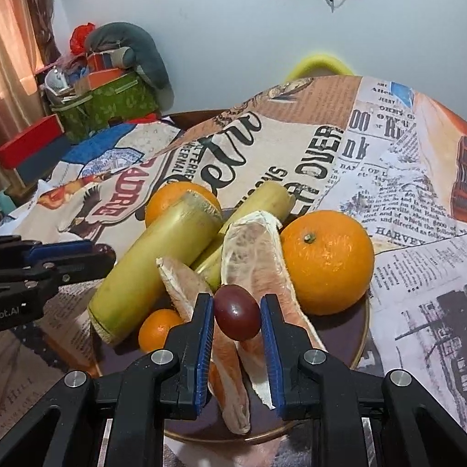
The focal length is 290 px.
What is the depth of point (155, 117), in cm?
99.8
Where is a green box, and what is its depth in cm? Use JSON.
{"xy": [123, 99], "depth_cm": 136.1}
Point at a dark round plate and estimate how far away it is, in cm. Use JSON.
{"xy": [342, 331], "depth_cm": 15.8}
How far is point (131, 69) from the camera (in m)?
1.366
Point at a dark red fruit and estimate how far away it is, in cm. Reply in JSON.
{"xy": [237, 316], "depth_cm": 10.8}
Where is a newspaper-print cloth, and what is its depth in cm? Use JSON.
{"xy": [373, 147], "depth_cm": 35.2}
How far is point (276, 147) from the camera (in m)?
0.387
